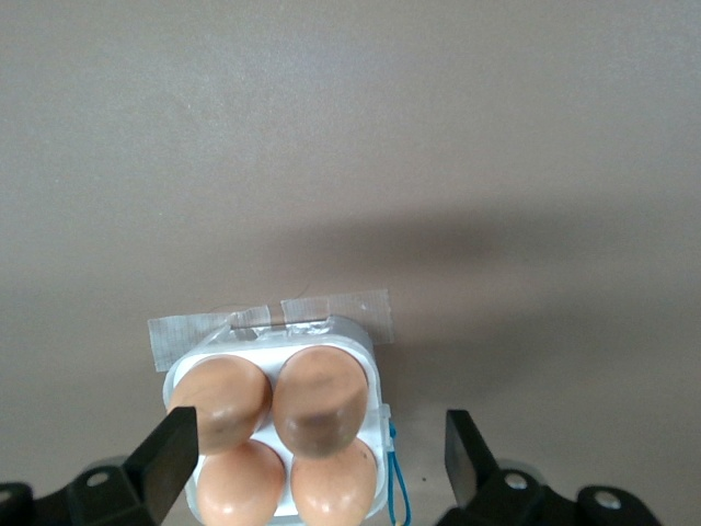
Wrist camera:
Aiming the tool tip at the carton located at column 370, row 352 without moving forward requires 2.0 cm right and 0.8 cm up.
